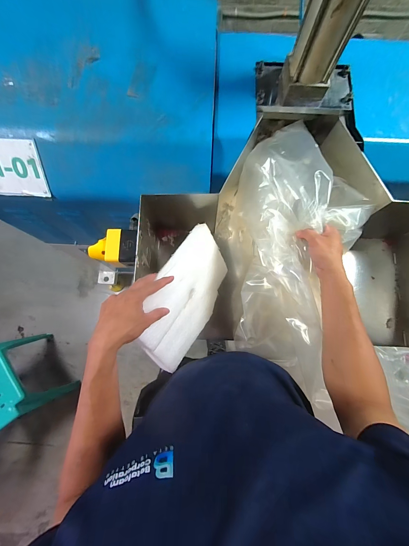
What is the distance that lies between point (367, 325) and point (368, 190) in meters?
0.42

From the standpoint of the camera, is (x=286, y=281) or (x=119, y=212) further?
(x=119, y=212)

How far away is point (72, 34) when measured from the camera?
1.864ft

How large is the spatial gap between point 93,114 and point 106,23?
0.27 metres

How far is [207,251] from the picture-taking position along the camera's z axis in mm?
599

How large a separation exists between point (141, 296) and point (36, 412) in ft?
5.87

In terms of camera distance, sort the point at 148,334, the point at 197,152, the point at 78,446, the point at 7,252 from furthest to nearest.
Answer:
the point at 7,252
the point at 197,152
the point at 148,334
the point at 78,446

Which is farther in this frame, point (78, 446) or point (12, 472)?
point (12, 472)

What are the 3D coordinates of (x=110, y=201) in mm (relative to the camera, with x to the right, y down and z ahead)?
(-251, -190, 626)

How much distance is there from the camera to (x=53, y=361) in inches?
60.85

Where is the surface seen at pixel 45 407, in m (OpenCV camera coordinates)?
(-1.098, 0.929, 1.624)

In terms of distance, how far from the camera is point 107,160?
21.54 inches

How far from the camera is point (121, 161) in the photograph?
54.7cm

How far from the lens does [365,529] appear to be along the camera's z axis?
0.577 feet

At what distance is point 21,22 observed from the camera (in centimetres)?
58.7

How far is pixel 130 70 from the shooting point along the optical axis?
1.830 ft

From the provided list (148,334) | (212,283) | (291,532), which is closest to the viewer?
(291,532)

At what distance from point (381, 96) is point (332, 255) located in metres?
0.42

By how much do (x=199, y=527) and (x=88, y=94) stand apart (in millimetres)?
746

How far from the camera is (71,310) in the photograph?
1.61 meters

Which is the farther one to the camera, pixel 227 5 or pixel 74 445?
pixel 227 5

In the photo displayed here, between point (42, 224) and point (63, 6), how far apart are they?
58.4 centimetres

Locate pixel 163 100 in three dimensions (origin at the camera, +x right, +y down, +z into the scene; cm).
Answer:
(-9.6, -39.8, 54.3)
